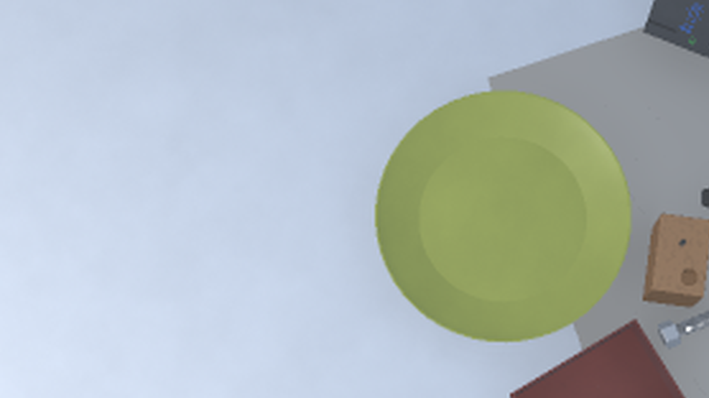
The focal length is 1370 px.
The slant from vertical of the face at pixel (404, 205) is 68 degrees.
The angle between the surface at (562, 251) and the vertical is 90 degrees.
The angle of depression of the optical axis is 76 degrees.
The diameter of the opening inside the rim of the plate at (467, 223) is 20.4 centimeters.
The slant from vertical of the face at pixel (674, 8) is 0 degrees.
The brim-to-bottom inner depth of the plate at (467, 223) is 1.5 centimeters.
